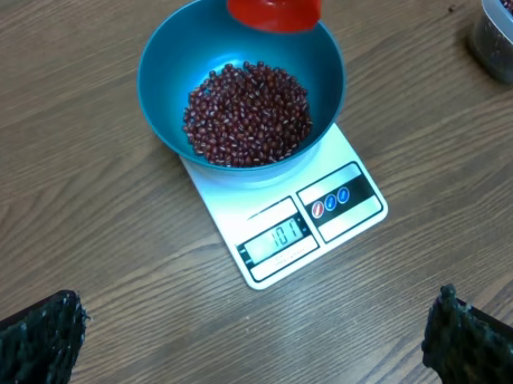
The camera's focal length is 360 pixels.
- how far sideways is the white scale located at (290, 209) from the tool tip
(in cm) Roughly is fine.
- right by 3 cm
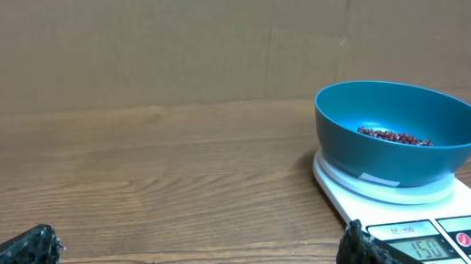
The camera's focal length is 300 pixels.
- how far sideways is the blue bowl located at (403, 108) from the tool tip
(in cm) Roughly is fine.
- right by 26 cm
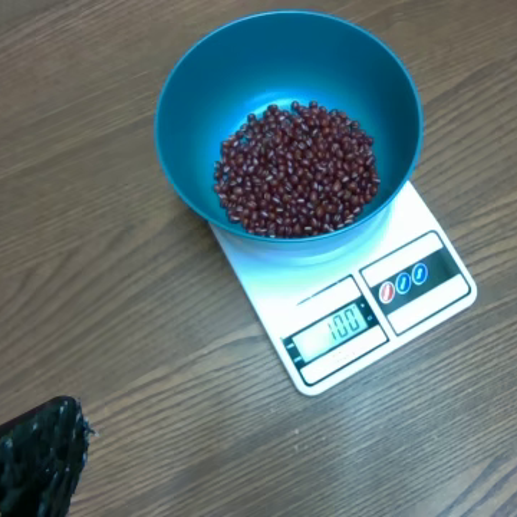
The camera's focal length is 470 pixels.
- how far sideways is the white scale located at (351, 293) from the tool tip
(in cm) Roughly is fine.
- right by 3 cm
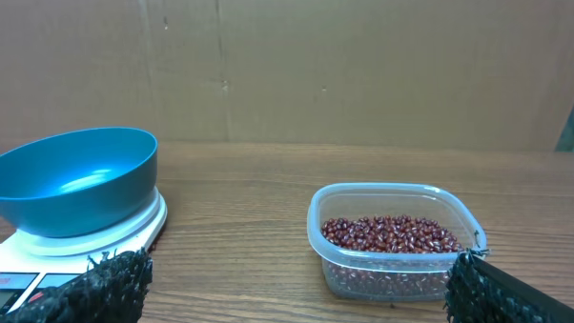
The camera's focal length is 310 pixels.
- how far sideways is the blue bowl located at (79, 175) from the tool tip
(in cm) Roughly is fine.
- left by 30 cm
